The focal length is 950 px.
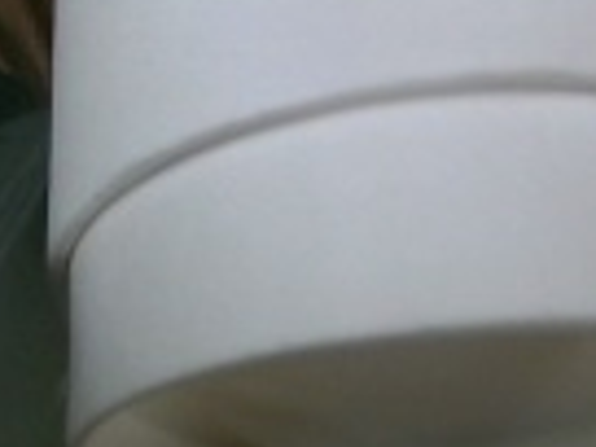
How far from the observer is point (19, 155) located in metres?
0.080

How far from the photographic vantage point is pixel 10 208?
0.073 m

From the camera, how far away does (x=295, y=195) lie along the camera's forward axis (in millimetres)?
53

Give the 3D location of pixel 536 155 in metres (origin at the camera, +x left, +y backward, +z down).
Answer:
(-0.013, -0.051, -0.004)

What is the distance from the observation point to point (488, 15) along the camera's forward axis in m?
0.053

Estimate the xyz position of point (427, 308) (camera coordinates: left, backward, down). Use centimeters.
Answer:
(-0.7, -5.0, 0.4)

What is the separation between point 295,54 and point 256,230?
0.010m

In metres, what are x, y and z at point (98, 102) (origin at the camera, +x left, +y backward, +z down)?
(0.013, -0.063, -0.008)

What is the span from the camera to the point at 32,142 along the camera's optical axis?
0.268 feet

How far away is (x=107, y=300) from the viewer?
0.061m

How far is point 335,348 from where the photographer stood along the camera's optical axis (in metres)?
0.051

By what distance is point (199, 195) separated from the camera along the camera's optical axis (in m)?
0.056

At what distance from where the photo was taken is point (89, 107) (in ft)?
0.209

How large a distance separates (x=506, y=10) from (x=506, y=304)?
1.7 centimetres

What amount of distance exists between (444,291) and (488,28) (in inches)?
0.60
